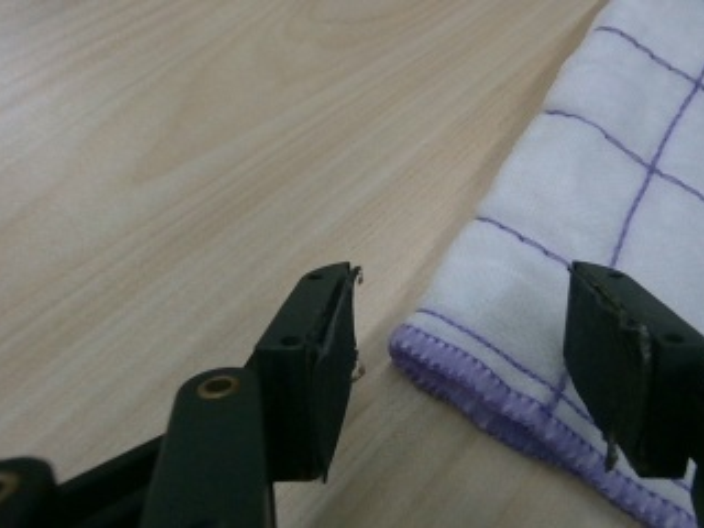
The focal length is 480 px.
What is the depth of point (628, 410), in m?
0.077
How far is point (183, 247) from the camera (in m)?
0.132
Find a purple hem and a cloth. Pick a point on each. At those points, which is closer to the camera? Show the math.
Purple hem: at (445, 370), depth: about 11.6 cm
Cloth: at (694, 174), depth: about 15.8 cm
Comparison: 11.6 < 15.8
Answer: purple hem
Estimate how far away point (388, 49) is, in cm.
17.2
